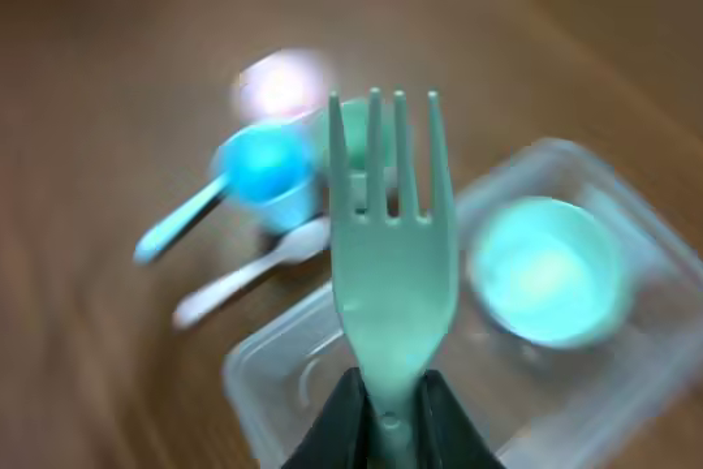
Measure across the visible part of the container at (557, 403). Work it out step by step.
True span ~ 25.0 cm
Edge pixels: (459, 198), (650, 417)
Span in pixels = sqrt((650 - 459)**2 + (417 - 198)**2) = 291 px
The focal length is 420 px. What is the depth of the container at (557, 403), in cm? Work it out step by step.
Depth = focal length * true span / span in pixels = 420 * 25.0 / 291 = 36.1 cm
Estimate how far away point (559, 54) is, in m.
0.51
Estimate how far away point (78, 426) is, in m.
0.34
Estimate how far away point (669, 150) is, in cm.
46.3
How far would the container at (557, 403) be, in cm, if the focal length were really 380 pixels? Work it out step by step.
Depth = focal length * true span / span in pixels = 380 * 25.0 / 291 = 32.6 cm
